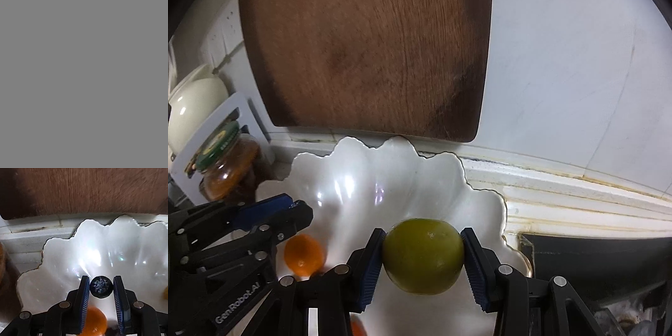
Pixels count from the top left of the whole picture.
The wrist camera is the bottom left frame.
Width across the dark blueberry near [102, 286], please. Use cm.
Roughly 2.2 cm.
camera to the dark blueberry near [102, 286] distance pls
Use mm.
Roughly 119 mm.
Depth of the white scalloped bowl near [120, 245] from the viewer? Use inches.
Roughly 8.5 in.
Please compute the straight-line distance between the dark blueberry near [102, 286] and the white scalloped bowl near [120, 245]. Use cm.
Roughly 10.8 cm.
